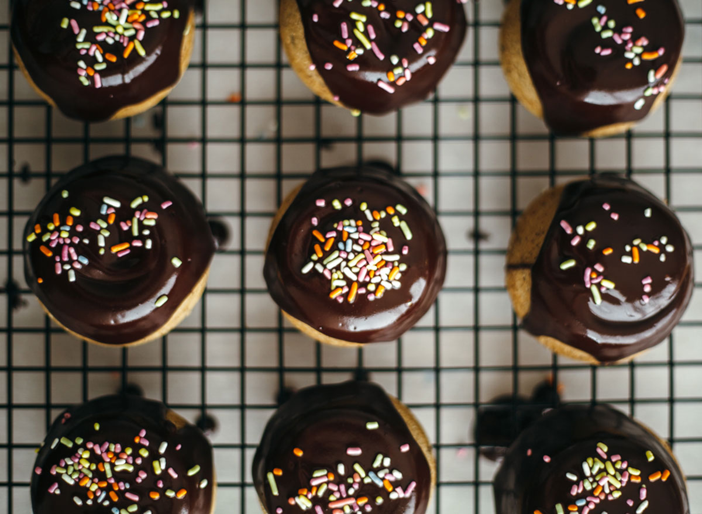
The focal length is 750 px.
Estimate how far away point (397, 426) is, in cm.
22.2
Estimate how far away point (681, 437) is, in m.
0.26
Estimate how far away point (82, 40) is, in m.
0.22
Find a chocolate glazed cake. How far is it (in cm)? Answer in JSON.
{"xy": [355, 255], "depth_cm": 21.4}
